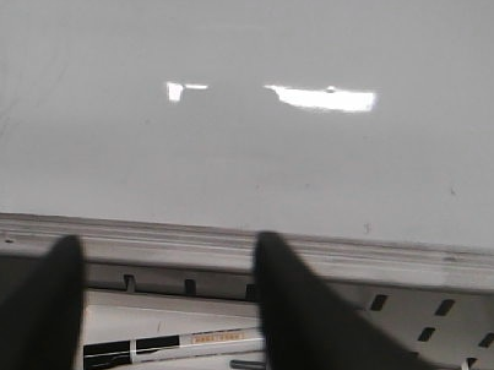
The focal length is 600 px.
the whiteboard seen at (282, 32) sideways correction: 48 mm to the right
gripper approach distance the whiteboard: 148 mm
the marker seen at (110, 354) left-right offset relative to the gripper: 37 mm to the left
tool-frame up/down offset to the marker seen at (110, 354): 214 mm down
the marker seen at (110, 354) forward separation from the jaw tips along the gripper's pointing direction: 213 mm
